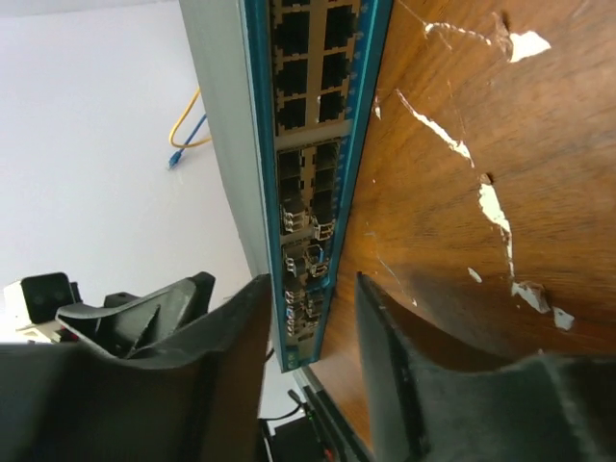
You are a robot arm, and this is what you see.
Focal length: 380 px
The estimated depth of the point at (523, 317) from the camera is 9.2cm.
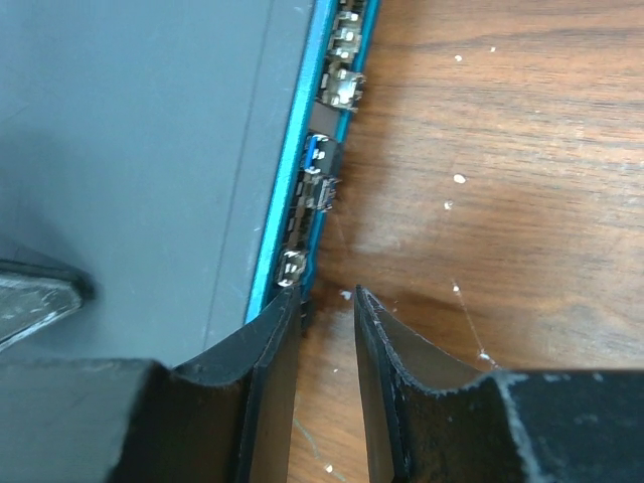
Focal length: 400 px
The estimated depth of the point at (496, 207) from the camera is 14.4cm.
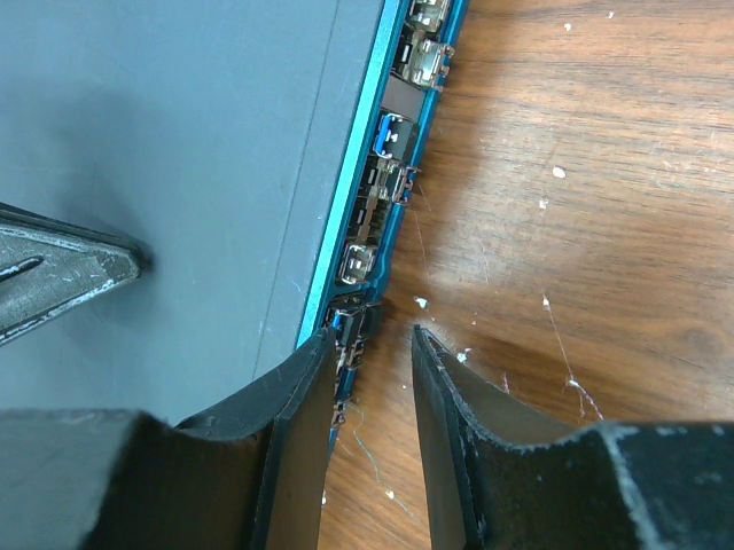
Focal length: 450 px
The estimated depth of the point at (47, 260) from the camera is 18.0cm.
